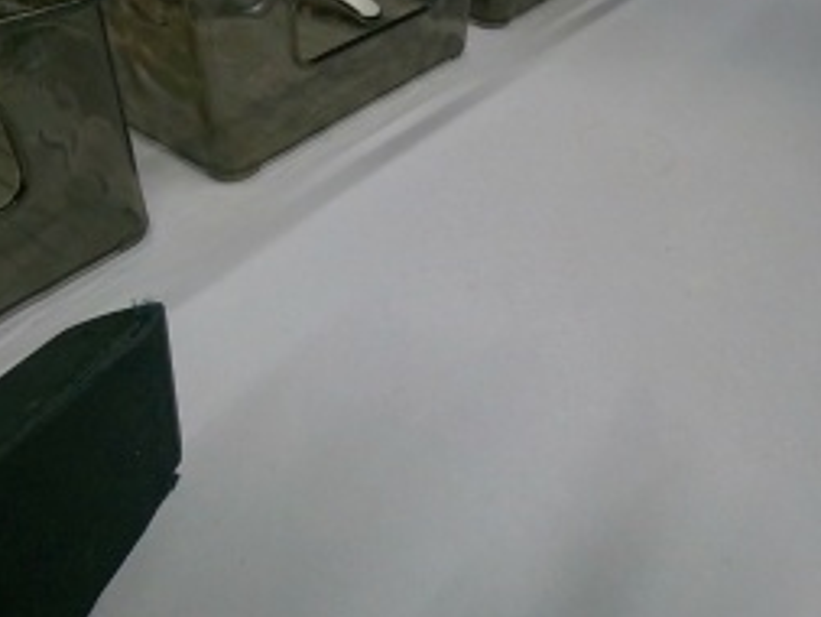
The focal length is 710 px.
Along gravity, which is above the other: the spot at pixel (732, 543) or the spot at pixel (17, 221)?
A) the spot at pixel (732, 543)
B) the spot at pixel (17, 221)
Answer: B) the spot at pixel (17, 221)
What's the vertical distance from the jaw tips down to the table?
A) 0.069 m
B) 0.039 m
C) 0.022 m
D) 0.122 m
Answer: A) 0.069 m
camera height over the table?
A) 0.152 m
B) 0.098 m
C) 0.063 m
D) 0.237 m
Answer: A) 0.152 m
